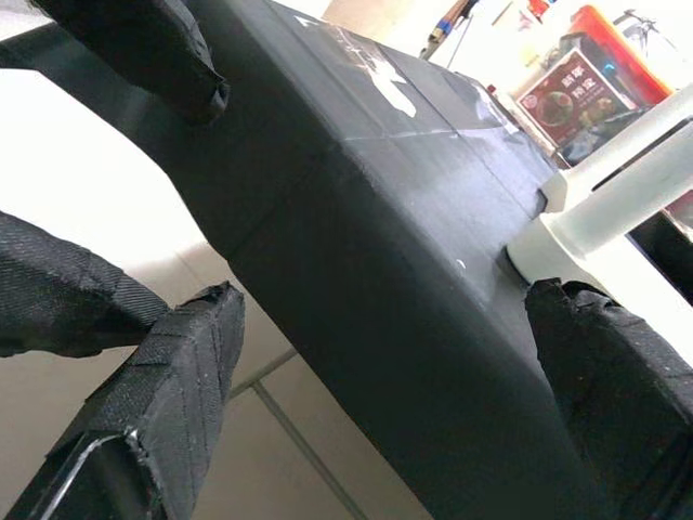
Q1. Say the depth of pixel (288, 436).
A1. Roughly 95.6 cm.

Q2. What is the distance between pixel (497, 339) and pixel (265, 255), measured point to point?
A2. About 14.7 cm, straight-line.

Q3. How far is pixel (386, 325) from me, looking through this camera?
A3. Its depth is about 26.0 cm.

